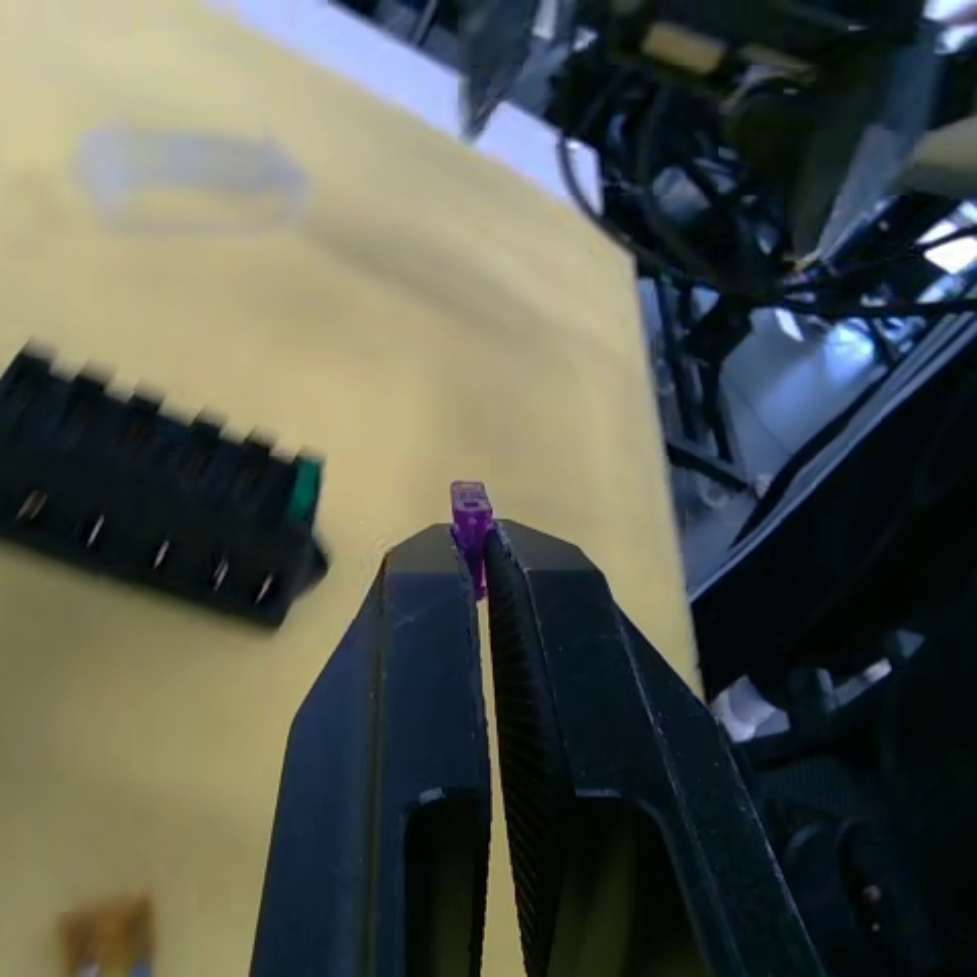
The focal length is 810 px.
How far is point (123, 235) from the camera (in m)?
0.31
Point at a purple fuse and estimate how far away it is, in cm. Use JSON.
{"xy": [471, 509], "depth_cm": 9.9}
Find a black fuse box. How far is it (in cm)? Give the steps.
Location: (78, 473)
Edges: (106, 573), (161, 413)
Apparent size = sqrt((161 - 106)**2 + (573 - 413)**2) = 169 px
Actual size ~ 4.4 cm
Distance from the camera = focal length * actual size / apparent size = 810 * 4.4 / 169 = 21.1 cm
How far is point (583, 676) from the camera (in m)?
0.07
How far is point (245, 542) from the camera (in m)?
0.21
